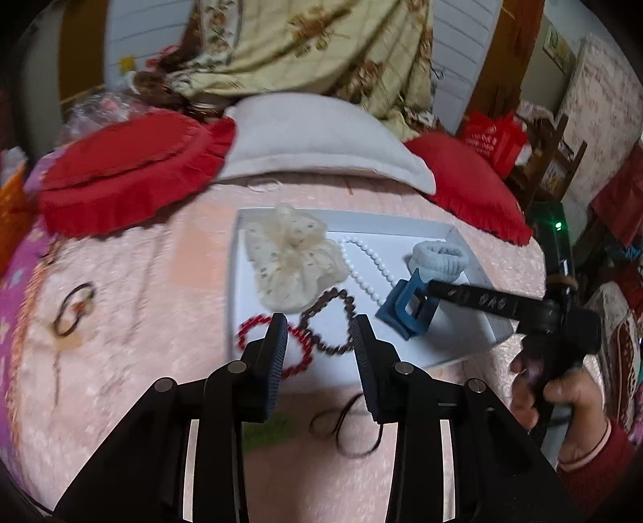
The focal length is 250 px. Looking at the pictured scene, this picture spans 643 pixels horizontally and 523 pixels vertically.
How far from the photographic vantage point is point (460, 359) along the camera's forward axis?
0.756 feet

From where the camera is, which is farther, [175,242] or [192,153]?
[192,153]

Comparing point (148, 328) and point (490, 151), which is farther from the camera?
point (490, 151)

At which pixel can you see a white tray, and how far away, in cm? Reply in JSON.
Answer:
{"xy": [469, 334], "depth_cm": 26.6}

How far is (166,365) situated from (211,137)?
0.34 m

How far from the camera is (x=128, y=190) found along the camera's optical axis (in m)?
0.24

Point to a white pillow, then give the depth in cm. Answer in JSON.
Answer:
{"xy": [314, 141], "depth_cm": 35.9}

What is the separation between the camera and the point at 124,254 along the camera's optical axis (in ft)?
0.79

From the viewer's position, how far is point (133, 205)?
0.804 ft

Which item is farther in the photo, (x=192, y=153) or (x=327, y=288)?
(x=192, y=153)

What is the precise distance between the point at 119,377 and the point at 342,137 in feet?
1.44

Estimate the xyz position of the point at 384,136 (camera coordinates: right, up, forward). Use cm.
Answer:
(12.1, 23.0, 39.9)

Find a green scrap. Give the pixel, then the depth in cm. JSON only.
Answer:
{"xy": [263, 429], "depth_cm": 16.7}

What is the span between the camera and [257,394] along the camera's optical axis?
69 mm

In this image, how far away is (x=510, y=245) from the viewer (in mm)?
442

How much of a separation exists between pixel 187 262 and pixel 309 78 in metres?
0.68

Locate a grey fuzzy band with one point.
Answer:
[440, 258]

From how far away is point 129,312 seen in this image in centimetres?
20.0

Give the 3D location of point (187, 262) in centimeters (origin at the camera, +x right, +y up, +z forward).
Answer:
(-14.6, 0.1, 25.0)

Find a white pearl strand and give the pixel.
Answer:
(368, 270)

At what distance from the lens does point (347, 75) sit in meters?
0.70

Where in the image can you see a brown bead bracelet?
(326, 318)

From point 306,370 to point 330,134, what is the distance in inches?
13.55
